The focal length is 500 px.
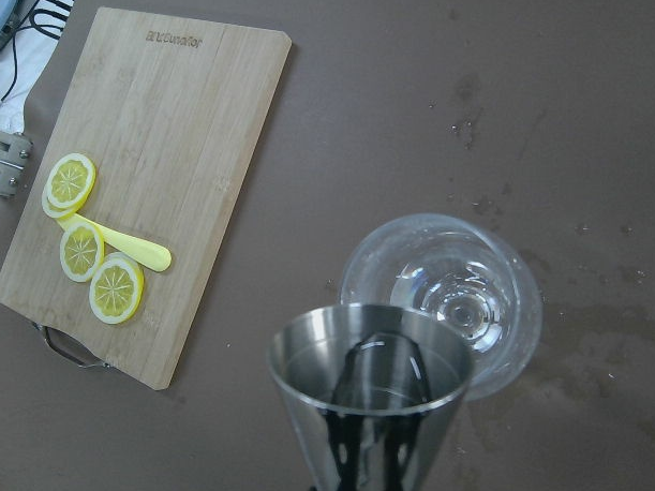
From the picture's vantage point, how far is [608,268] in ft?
1.063

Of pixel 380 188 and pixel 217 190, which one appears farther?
pixel 217 190

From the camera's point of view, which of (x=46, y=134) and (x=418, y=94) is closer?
(x=418, y=94)

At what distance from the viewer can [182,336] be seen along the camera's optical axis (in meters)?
0.431

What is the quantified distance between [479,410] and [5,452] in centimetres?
46.7

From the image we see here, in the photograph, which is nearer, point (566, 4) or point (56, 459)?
point (566, 4)

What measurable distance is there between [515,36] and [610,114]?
91mm

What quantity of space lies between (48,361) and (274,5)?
1.344 feet

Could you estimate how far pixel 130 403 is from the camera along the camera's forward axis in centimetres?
45.0

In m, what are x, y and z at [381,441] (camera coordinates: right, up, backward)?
(0.016, -0.057, -0.145)

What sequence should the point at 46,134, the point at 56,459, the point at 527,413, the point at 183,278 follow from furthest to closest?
the point at 46,134, the point at 56,459, the point at 183,278, the point at 527,413

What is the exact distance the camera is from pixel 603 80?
344mm

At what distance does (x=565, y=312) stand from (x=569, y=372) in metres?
0.039

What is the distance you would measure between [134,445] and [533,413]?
0.334m

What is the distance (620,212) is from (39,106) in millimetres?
575

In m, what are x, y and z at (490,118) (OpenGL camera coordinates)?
(0.120, 0.094, -0.369)

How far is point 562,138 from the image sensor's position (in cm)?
34.8

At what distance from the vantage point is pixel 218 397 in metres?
0.418

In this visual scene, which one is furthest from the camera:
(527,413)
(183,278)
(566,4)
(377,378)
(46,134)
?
(46,134)

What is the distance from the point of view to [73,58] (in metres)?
0.548

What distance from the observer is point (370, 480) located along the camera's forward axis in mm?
153

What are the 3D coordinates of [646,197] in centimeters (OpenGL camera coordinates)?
(20.7, 3.1, -32.2)

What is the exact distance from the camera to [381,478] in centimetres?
15.2
